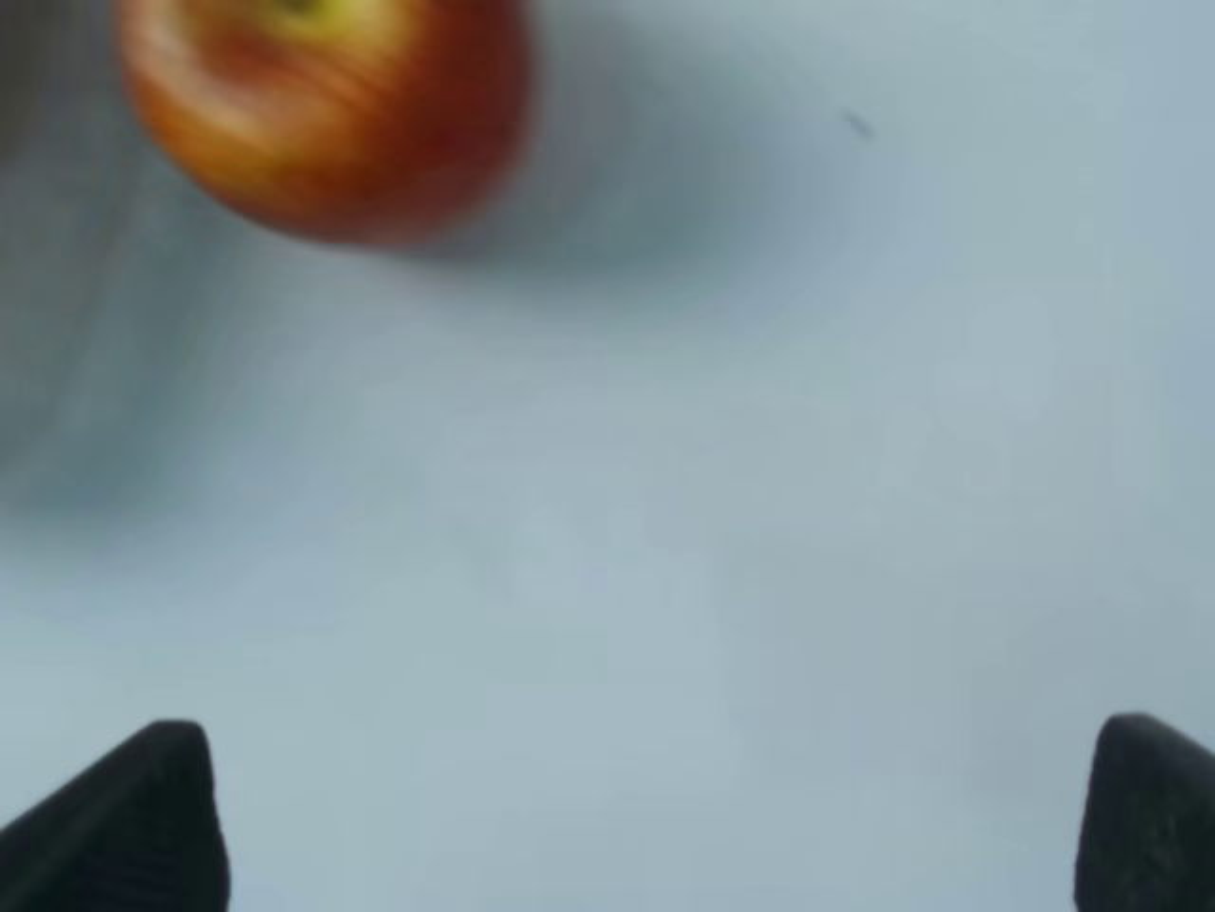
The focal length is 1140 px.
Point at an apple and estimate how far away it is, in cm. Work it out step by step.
Position in the image: (325, 105)
Endpoints: (143, 122), (524, 122)
Size in the image = 524 - 143 = 381 px
Real size ≈ 7.2 cm
Depth = focal length · real size / size in the image = 1140 · 7.2 / 381 = 21.5 cm
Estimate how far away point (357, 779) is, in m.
0.275
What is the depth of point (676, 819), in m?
0.272
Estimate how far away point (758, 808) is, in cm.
27.2
